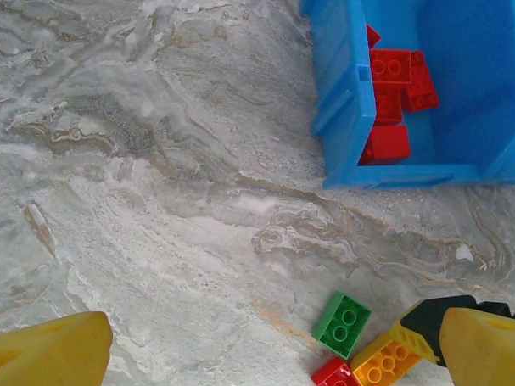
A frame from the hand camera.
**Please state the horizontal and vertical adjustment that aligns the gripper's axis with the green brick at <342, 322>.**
61 mm right, 150 mm down

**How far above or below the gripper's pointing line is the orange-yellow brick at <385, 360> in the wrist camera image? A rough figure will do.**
188 mm down

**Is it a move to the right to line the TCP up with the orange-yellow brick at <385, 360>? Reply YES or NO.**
YES

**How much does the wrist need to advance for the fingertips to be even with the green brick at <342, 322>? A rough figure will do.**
~152 mm

